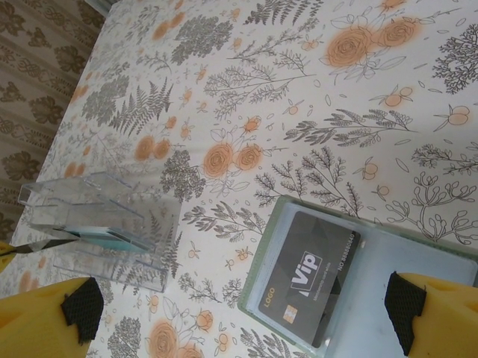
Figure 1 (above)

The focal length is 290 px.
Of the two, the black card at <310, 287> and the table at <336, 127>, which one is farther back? I'd go with the table.
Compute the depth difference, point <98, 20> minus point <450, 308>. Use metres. 0.687 m behind.
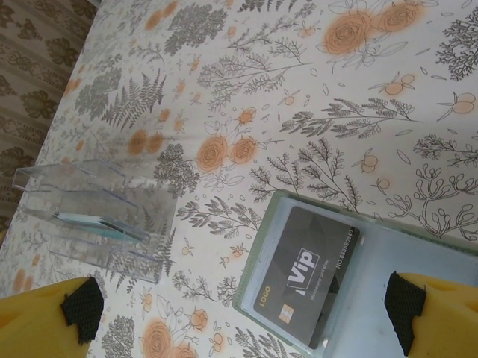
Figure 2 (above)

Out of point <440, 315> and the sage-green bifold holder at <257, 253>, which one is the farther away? Looks like the sage-green bifold holder at <257, 253>.
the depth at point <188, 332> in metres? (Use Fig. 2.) Around 0.261 m.
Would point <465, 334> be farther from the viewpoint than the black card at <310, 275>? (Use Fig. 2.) no
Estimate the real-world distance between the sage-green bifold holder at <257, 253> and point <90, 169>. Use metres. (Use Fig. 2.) Around 0.345 m.
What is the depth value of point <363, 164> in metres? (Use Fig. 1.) 0.231 m or so.
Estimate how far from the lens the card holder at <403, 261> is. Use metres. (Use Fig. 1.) Looks like 0.185 m.
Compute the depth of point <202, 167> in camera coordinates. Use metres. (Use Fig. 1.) 0.336 m, roughly.
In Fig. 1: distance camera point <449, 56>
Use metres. Somewhere near 0.220 m.
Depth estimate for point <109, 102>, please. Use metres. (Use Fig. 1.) I'd say 0.538 m.
